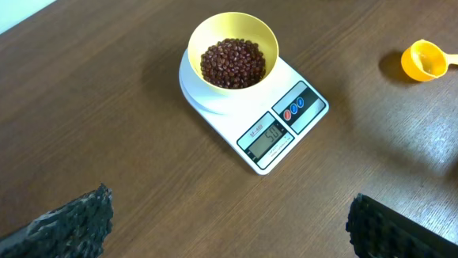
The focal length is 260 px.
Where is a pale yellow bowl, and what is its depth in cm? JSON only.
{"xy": [229, 24], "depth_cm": 37.2}
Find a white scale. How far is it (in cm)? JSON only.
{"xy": [263, 126], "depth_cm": 37.2}
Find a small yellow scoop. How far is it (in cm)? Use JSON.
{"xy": [426, 61], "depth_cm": 41.7}
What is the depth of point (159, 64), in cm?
42.9
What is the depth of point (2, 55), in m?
0.43
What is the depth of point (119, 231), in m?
0.34
